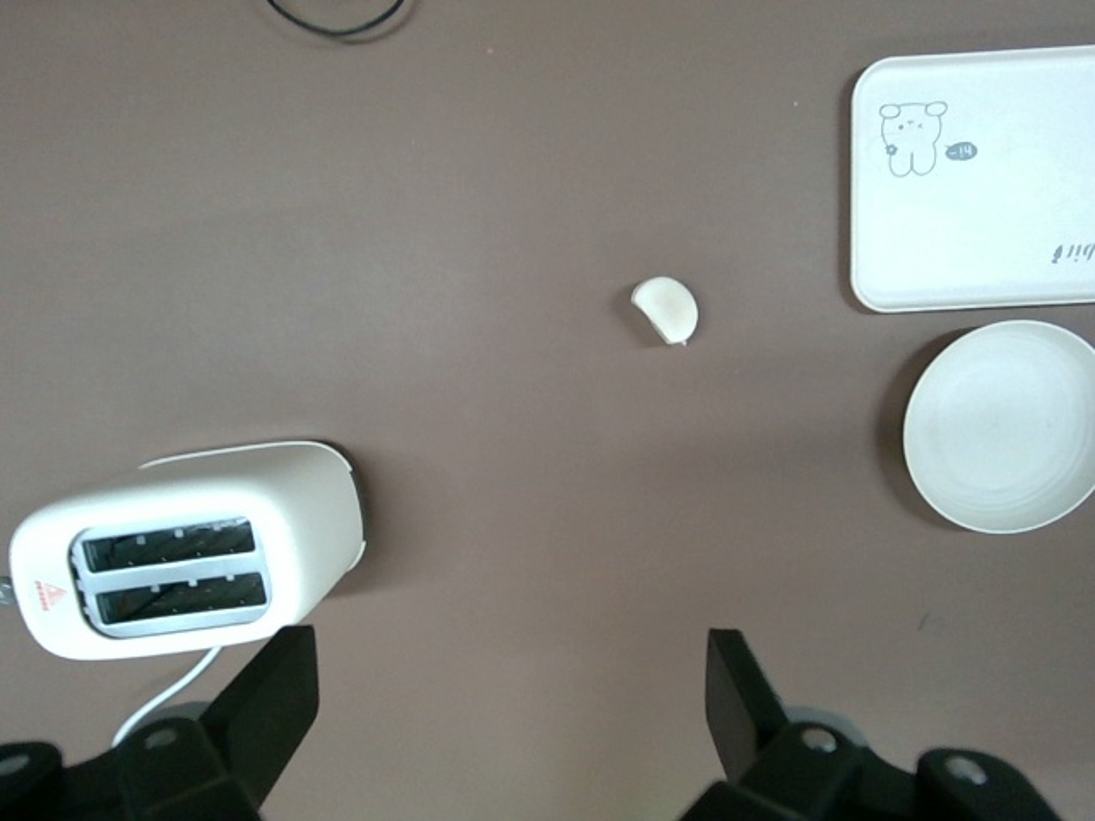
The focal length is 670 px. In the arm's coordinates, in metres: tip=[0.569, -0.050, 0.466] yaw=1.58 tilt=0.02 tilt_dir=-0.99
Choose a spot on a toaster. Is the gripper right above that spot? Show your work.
Toaster: at (180, 548)
Spot straight below the gripper: (549, 435)
Error right in the image ≈ -0.285 m
Error up in the image ≈ -0.065 m
Image right, in the arm's axes = (cos(yaw), sin(yaw)) = (cos(1.58), sin(1.58)) = (-0.009, 1.000)
Image up, in the arm's axes = (-sin(yaw), cos(yaw)) = (-1.000, -0.009)
Move = error right × image right + error up × image up = -0.285 × (-0.009, 1.000) + (-0.065) × (-1.000, -0.009) = (0.068, -0.284) m
New position = tip + move = (0.569, -0.050) + (0.068, -0.284) = (0.637, -0.334) m
Length of the move = √(0.068² + (-0.284)²) = 0.292 m
Lined up (within 0.02 m)? 0.292 ≥ 0.02, so no
